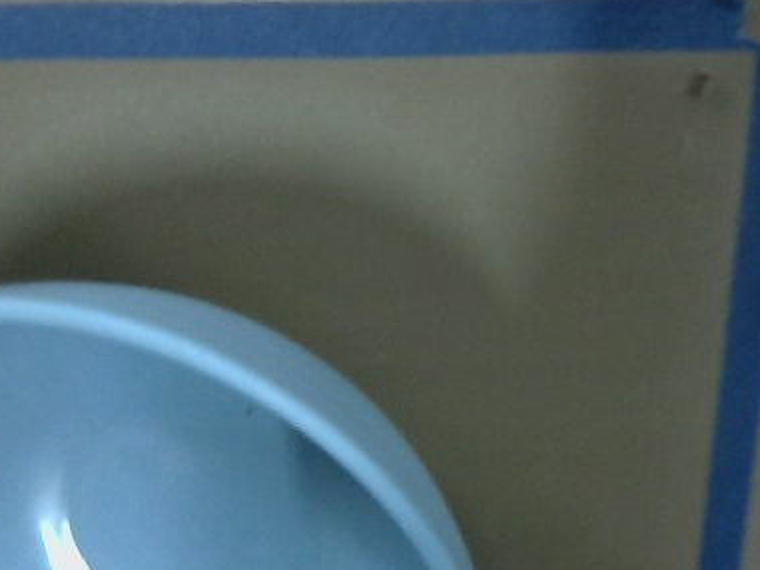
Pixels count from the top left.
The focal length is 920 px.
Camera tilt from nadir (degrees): 14
